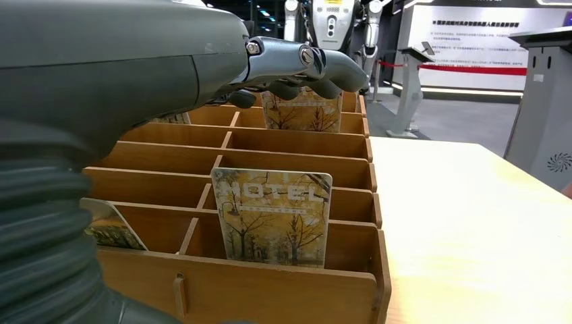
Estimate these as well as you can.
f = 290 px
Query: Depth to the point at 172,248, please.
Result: Around 14.2 cm.
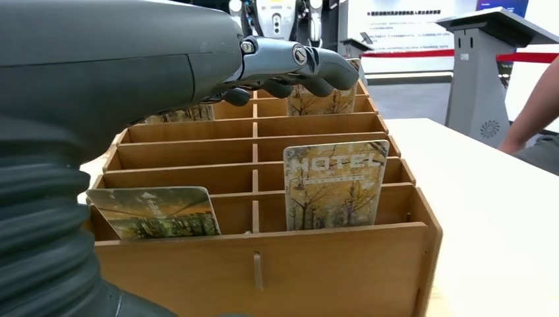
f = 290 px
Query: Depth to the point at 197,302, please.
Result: Around 13.9 cm.
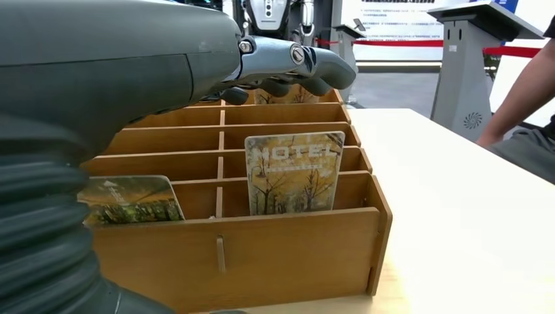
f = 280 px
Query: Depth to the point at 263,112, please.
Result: Around 19.6 cm.
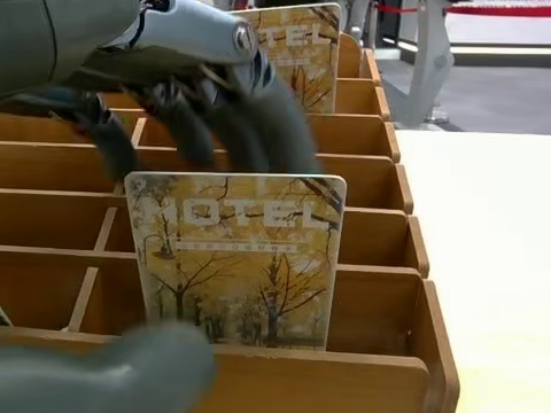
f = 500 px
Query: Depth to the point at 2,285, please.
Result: Around 12.6 cm.
